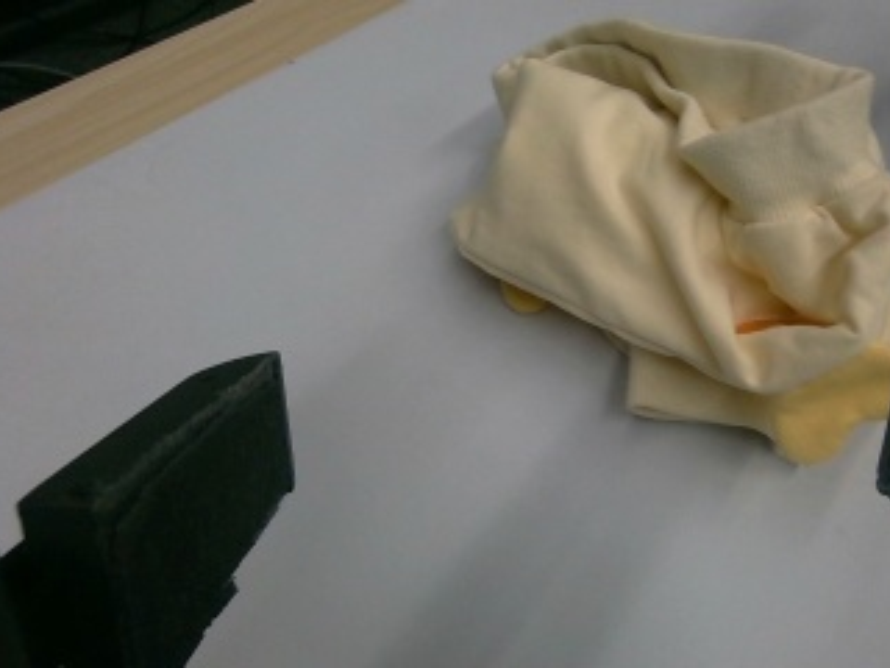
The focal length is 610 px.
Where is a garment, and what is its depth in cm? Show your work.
Location: (693, 221)
Edge pixels: (643, 412), (749, 43)
Size in pixels = sqrt((749 - 643)**2 + (412 - 43)**2) = 384 px
True size ~ 12.4 cm
Distance from the camera = focal length * true size / size in pixels = 610 * 12.4 / 384 = 19.7 cm
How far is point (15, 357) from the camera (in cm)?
21.1
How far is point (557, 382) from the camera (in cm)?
22.4
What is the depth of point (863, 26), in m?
0.390
